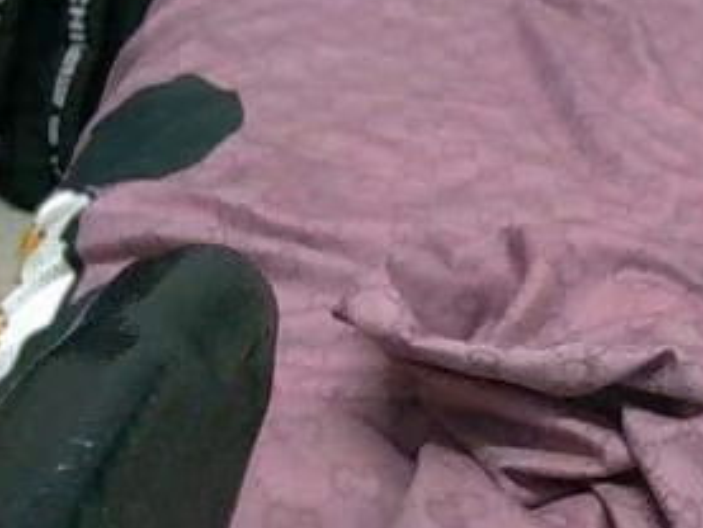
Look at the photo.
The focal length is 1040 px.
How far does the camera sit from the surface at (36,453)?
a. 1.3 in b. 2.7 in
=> b.
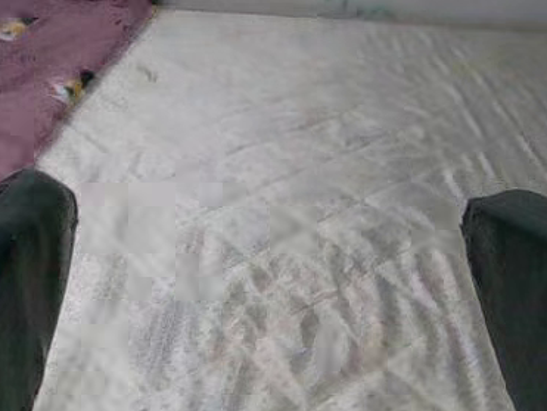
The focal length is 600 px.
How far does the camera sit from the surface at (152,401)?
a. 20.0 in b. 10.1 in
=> a.
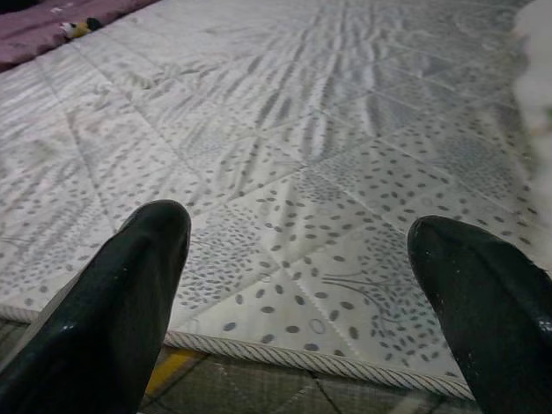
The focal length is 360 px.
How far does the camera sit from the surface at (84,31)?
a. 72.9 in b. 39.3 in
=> b.
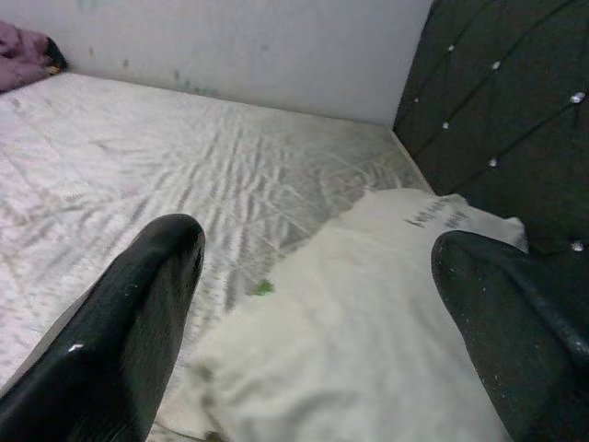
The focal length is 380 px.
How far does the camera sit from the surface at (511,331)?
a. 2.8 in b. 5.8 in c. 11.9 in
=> a.
